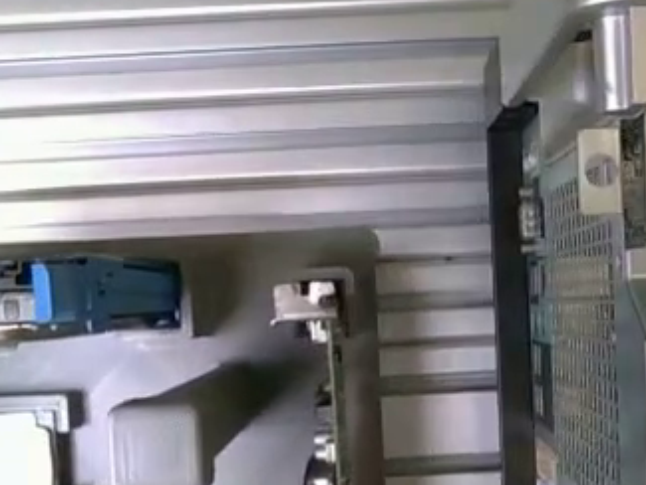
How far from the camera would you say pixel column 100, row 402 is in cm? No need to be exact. 37 cm
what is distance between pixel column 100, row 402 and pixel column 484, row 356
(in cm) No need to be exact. 18 cm
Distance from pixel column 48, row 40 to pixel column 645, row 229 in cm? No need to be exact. 30 cm
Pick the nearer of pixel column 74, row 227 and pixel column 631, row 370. pixel column 631, row 370
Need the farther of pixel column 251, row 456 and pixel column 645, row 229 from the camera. pixel column 251, row 456
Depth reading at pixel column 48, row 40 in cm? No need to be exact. 39 cm
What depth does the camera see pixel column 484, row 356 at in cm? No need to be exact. 37 cm
